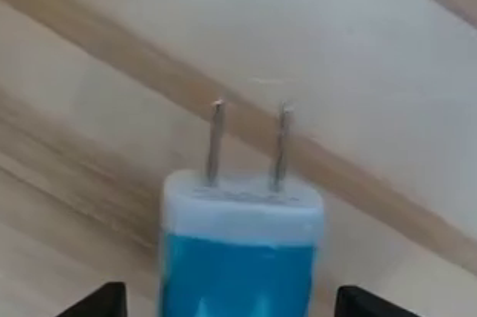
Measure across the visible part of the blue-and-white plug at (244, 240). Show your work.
Real span ≈ 3.0 cm
Edge pixels: (161, 234), (318, 246)
Apparent span = √((318 − 161)² + (246 − 234)²) = 157 px
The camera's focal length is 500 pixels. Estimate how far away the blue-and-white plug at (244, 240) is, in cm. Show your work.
Depth = focal length × real span / apparent span = 500 × 3.0 / 157 = 9.6 cm
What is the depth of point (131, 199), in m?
0.11
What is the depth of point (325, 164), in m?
0.11
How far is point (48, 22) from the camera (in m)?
0.10
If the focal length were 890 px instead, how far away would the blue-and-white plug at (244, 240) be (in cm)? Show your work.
Depth = focal length × real span / apparent span = 890 × 3.0 / 157 = 17.0 cm
